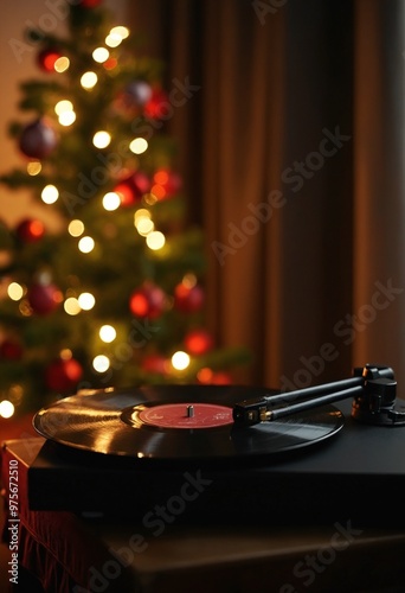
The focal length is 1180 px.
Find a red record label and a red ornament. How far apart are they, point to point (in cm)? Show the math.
Red record label: pixel (186, 415), depth ≈ 119.7 cm
Red ornament: pixel (38, 139), depth ≈ 203.5 cm
Offset across the image ≈ 47.2 cm
Depth offset = 203.5 - 119.7 = 83.8 cm
Total distance = sqrt(offset across the image^2 + depth offset^2) = sqrt(47.2^2 + 83.8^2) = 96.2 cm
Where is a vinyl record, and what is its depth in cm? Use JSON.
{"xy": [178, 423], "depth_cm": 116.3}
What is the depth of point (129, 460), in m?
1.053
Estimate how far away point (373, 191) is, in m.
2.100
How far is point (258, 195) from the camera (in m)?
2.474
